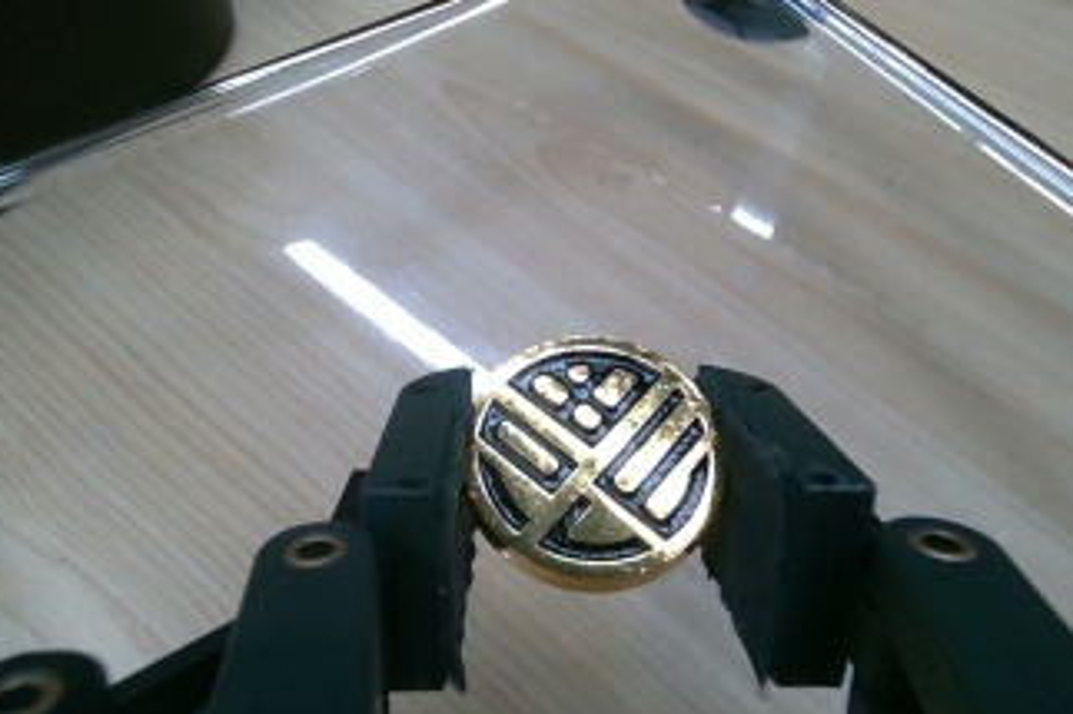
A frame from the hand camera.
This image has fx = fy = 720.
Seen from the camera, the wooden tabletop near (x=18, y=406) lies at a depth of 0.166 m.
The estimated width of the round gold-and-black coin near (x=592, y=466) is 0.030 m.
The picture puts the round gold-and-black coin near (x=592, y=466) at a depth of 0.088 m.
